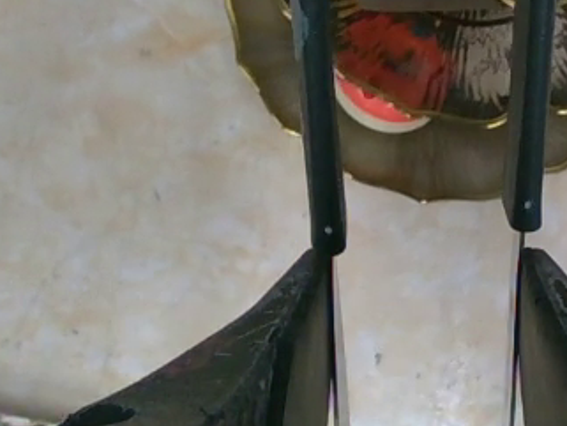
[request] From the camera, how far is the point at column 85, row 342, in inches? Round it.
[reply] 18 in, roughly.
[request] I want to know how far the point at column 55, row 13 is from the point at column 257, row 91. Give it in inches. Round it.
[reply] Somewhere around 5 in.
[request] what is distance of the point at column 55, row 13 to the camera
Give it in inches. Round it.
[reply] The point at column 55, row 13 sits about 18 in away.
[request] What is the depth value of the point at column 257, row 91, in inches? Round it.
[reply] The camera is 18 in from the point at column 257, row 91.
